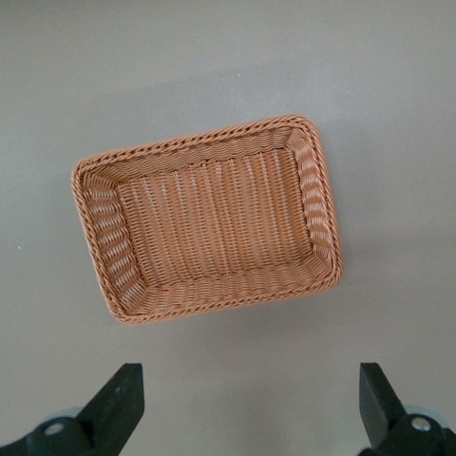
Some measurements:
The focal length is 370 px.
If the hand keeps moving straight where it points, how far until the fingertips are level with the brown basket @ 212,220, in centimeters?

40.6

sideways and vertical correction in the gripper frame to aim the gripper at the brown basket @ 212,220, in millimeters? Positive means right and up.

(-87, 44)

